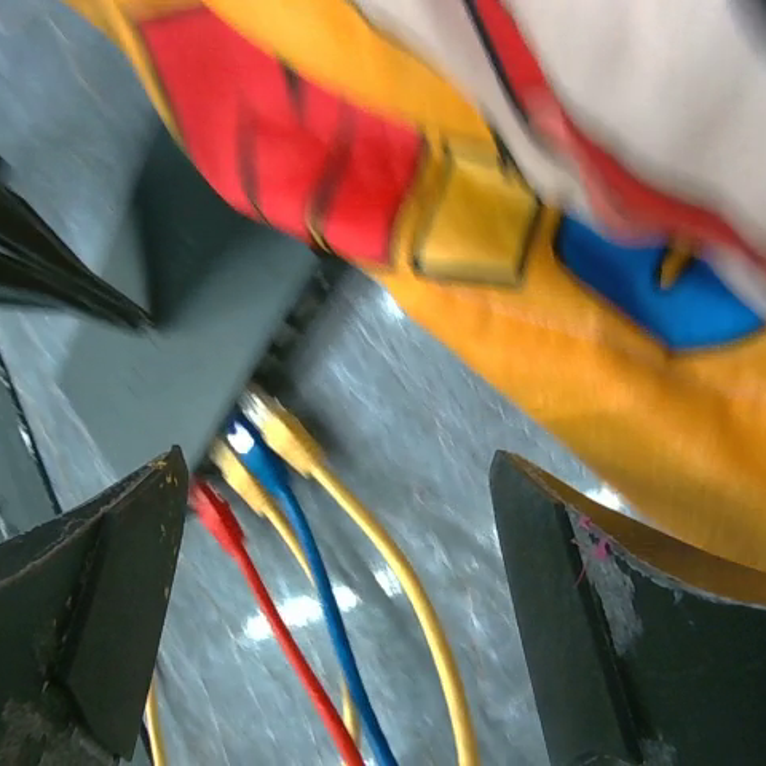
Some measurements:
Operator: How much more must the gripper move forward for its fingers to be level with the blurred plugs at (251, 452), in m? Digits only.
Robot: 0.062
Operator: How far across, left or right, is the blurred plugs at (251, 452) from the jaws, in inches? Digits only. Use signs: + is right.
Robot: -1.4
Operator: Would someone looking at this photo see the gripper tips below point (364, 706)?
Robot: no
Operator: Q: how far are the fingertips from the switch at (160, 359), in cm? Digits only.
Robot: 14.5
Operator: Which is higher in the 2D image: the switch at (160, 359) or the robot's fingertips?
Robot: the switch at (160, 359)
